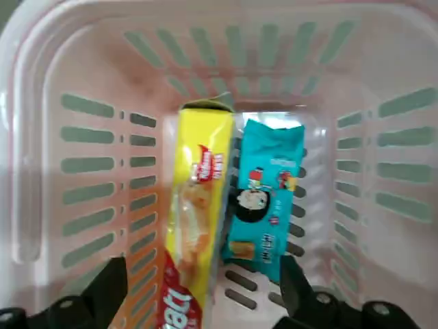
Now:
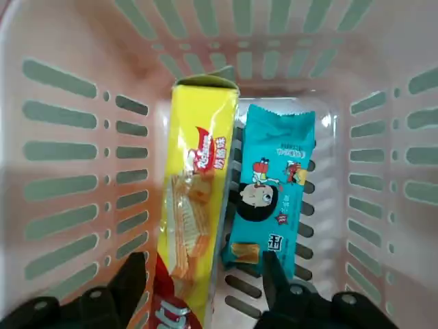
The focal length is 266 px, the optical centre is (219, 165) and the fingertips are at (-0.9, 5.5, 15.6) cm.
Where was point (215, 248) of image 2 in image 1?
[215, 245]
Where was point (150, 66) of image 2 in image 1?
[159, 87]
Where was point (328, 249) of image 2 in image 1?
[317, 247]
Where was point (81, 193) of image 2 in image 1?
[102, 198]
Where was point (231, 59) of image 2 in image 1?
[230, 81]
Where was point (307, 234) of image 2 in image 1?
[298, 234]
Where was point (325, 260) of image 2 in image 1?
[314, 258]
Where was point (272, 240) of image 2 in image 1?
[265, 239]
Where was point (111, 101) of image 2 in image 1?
[126, 118]
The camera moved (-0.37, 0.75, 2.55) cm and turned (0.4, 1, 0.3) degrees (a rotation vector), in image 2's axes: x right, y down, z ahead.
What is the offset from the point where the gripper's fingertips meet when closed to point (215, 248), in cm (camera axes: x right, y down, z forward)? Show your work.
In image 1: (215, 245)
Lens distortion: small
Without the rotation = (215, 245) rotated by (-0.4, -1, -0.3) degrees = (211, 247)
Disparity in x = 211 - 215 = -4 px, too small to triangulate
Estimated depth ~ 13.8 cm
Right of the camera = (x - centre x) * depth / focal length = (215 - 219) * 13.8 / 266 = -0.2 cm
Down from the camera = (y - centre y) * depth / focal length = (248 - 165) * 13.8 / 266 = 4.3 cm
From the fingertips = (right, down, depth) - fingertips = (-0.2, 4.3, 13.8) - (-0.9, 5.5, 15.6) = (0.7, -1.2, -1.8) cm
Between the fingers? maybe
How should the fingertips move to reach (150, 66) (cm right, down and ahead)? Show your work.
In image 1: (159, 87)
Lens distortion: small
Without the rotation = (159, 87) rotated by (-0.4, -1, -0.3) degrees = (154, 89)
Disparity in y = 89 - 66 = 23 px
Pixels from centre = 89 - 165 = -76 px
Depth = (focal length * move down - pixels from centre * move ahead) / disparity = (266 * 0.75 - (-76) * 2.55) / 23 = (199.5 - (-193.8)) / 23 = 393.3 / 23 = 17.1 cm
Right of the camera = (x - centre x) * depth / focal length = (150 - 219) * 17.1 / 266 = -4.4 cm
Down from the camera = (y - centre y) * depth / focal length = (66 - 165) * 17.1 / 266 = -6.4 cm
From the fingertips = (right, down, depth) - fingertips = (-4.4, -6.4, 17.1) - (-0.9, 5.5, 15.6) = (-3.5, -11.9, 1.5) cm
Between the fingers? no
